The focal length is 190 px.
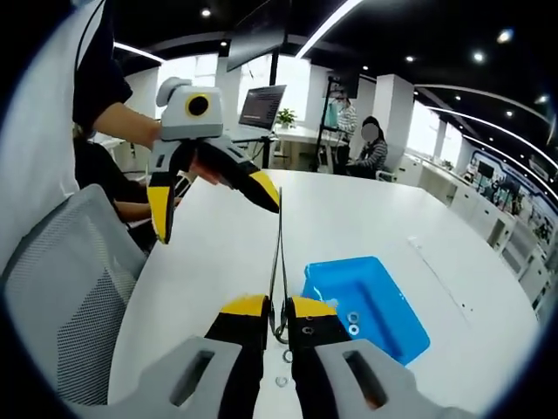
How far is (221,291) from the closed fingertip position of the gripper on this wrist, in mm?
145

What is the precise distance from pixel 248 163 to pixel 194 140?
0.074m

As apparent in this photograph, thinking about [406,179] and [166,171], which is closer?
[166,171]

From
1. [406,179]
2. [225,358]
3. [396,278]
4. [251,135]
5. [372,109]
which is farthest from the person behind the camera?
[372,109]

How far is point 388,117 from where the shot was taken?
10.302 ft

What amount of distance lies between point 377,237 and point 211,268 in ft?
1.183

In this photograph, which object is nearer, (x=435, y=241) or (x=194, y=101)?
(x=194, y=101)

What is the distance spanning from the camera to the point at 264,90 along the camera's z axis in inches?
30.04

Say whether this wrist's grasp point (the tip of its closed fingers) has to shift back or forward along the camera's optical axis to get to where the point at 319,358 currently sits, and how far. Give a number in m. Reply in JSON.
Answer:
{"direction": "back", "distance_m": 0.076}

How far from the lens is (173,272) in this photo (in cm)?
24.1

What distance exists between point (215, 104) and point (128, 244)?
0.828ft

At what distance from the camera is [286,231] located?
0.373 meters

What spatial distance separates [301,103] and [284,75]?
81.4cm

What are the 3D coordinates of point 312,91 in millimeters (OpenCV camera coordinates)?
(761, -2904, 3642)

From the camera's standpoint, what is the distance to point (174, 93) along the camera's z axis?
142mm

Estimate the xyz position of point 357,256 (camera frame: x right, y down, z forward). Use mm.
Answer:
(150, 83, 328)

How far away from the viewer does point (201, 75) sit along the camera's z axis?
3.214 metres

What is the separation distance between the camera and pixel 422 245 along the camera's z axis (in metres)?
0.372

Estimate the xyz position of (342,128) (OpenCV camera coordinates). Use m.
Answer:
(0.632, -0.867, 1.673)

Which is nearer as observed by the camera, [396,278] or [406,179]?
[396,278]

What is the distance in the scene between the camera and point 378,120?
3456mm

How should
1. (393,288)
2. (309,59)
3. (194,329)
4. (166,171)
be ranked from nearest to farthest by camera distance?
(166,171), (194,329), (393,288), (309,59)

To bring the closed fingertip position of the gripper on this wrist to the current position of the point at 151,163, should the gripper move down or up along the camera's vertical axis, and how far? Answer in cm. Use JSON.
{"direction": "up", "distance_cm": 11.0}

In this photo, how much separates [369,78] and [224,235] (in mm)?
5257

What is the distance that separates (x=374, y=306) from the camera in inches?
8.75

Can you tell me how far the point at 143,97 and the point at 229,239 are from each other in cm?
504.2

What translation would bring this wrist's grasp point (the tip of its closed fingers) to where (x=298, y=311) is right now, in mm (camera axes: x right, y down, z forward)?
(5, -10, -38)
